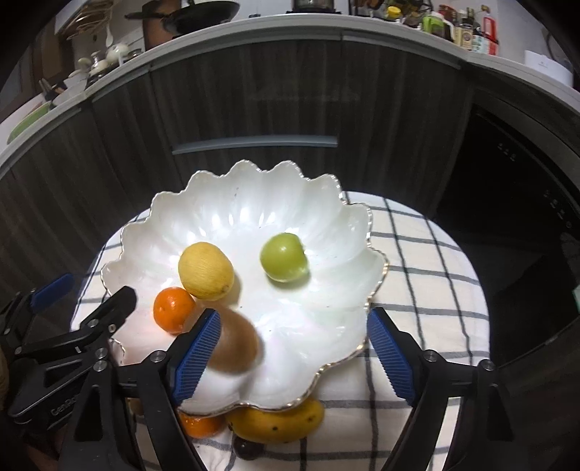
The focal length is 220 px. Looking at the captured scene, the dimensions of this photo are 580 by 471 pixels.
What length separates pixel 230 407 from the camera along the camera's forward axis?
11.6 centimetres

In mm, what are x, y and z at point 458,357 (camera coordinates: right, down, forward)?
(176, 116, 170)

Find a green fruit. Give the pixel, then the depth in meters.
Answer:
(285, 257), 0.210 meters

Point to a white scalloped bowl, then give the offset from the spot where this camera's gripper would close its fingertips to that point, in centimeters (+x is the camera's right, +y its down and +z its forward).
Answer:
[377,275], offset (6.5, -1.5, 3.9)

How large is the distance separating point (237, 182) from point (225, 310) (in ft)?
0.615

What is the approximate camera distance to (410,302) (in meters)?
0.221

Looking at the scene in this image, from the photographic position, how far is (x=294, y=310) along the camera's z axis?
0.715 feet

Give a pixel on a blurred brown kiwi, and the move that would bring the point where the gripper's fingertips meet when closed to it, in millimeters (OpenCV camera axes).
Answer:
[236,344], offset (-44, 36, 26)

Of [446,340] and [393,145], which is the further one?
[393,145]

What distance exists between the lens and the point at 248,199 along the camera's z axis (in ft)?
0.983

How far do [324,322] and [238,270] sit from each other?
0.115m

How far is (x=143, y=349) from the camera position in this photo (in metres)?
0.160

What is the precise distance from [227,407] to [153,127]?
2.863 ft

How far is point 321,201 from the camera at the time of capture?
0.257 metres

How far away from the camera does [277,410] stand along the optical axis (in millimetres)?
108

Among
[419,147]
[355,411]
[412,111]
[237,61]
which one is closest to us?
[355,411]

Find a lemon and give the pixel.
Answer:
[206, 271]

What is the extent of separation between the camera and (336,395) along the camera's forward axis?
0.547 ft

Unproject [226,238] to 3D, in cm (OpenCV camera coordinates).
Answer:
(-8.9, -1.4, 28.7)

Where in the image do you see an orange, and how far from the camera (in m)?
(173, 305), 0.180 m

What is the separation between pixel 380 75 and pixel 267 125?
1.225ft

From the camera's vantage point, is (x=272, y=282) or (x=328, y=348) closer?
(x=328, y=348)

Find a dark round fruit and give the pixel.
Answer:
[247,449]
